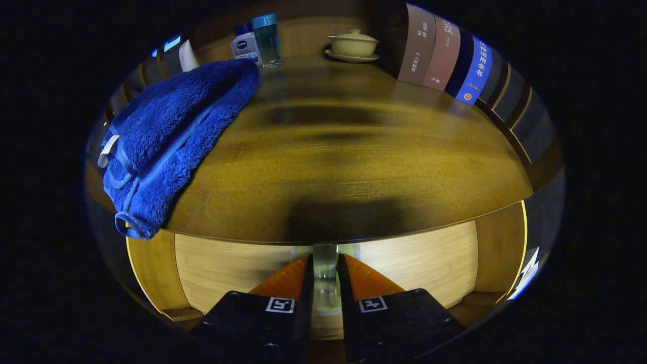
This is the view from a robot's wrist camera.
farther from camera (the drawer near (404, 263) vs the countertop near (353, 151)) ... drawer
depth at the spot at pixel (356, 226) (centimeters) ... 7
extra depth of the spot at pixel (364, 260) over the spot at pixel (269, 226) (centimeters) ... 10
